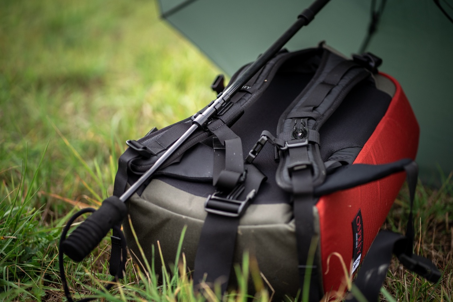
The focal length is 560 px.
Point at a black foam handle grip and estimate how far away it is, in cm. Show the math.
Location: (94, 229)
Endpoints: (67, 256), (122, 201)
Size in the image = √((122 − 67)² + (256 − 201)²) = 78 px
Actual size ≈ 8.1 cm
Depth = focal length × actual size ÷ size in the image = 560 × 8.1 ÷ 78 = 58.2 cm
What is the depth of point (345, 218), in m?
0.630
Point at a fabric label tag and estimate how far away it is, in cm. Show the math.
Location: (357, 240)
Endpoints: (352, 273), (359, 208)
Size in the image = √((359 − 352)² + (273 − 208)²) = 65 px
Actual size ≈ 7.6 cm
Depth = focal length × actual size ÷ size in the image = 560 × 7.6 ÷ 65 = 65.5 cm
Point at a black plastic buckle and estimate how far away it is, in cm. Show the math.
Location: (229, 202)
Endpoints: (204, 207), (254, 196)
Size in the image = √((254 − 204)² + (207 − 196)²) = 51 px
Actual size ≈ 5.5 cm
Depth = focal length × actual size ÷ size in the image = 560 × 5.5 ÷ 51 = 60.4 cm
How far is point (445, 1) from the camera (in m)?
0.785
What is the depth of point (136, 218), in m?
0.655
